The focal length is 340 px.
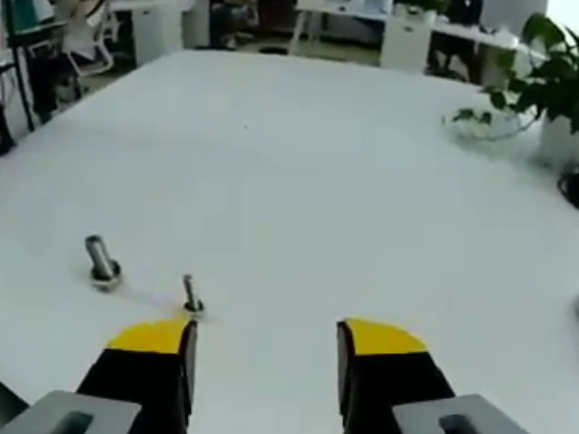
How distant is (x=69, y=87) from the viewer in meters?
2.042

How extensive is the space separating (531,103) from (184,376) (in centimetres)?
77.2

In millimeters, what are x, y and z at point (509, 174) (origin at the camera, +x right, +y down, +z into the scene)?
(443, -69, 578)

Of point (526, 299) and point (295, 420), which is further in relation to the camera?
point (526, 299)

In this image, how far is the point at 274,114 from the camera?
69.8 cm

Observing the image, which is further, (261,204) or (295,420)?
(261,204)

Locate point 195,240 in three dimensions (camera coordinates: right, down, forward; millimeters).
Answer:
(-114, 30, 406)

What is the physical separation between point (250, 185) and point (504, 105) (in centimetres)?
57.4

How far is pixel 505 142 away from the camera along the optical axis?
692 mm

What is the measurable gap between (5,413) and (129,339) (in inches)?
11.67

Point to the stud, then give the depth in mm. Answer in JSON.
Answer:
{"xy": [102, 261], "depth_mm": 311}

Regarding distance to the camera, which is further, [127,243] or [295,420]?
[127,243]

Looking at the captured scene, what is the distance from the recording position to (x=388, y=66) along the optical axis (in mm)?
2704

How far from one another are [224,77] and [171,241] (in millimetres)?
638

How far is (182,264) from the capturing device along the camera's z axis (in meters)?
0.375

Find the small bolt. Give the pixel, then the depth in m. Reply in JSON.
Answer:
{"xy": [192, 296], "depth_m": 0.312}

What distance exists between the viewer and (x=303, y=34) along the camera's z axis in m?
4.705

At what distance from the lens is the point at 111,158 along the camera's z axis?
0.538 metres

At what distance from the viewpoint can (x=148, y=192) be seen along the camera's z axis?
18.55 inches
